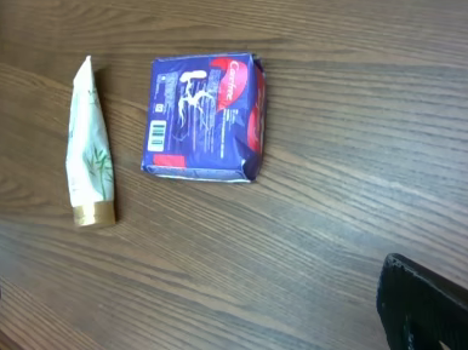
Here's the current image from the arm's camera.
Would the white barcode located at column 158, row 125 be left of centre in a horizontally flipped copy of this image? Format: JSON Answer: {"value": "no"}
To slide the white barcode toward the centre of the photo, which side of it should you push on, right or left? Format: JSON Answer: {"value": "left"}
